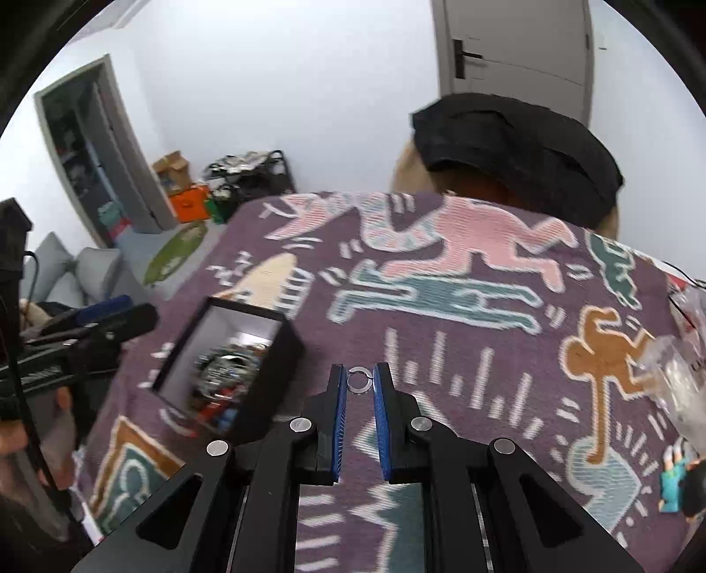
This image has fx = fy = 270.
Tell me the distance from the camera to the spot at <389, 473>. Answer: 6.7cm.
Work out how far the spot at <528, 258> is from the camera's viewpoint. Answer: 30.3cm.
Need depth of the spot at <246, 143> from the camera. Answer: 159.4cm.
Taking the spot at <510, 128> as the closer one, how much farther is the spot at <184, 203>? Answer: 162.8cm.
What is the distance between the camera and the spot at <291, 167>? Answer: 169.4cm.
